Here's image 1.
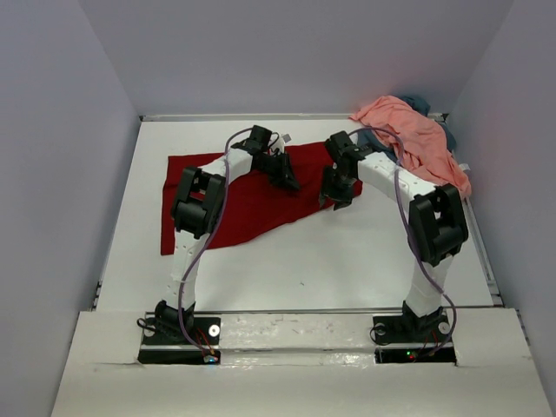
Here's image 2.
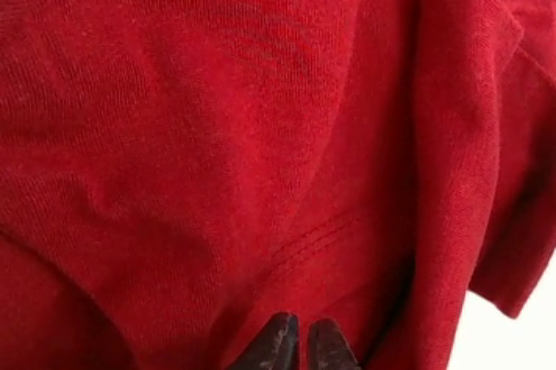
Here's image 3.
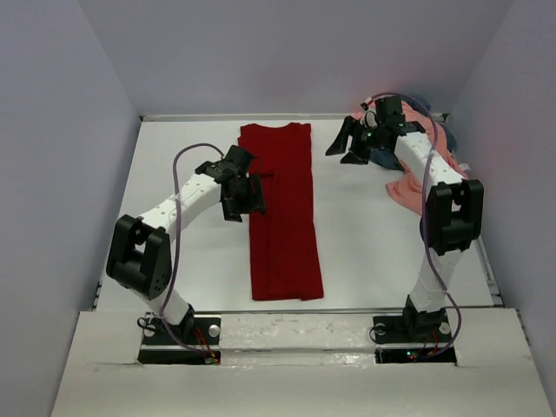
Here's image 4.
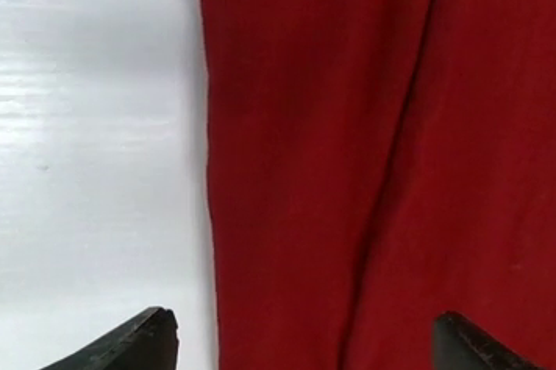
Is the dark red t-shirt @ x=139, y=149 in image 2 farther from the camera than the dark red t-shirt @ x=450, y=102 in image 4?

No

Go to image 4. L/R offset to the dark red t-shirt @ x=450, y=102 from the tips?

Right 4.8 cm

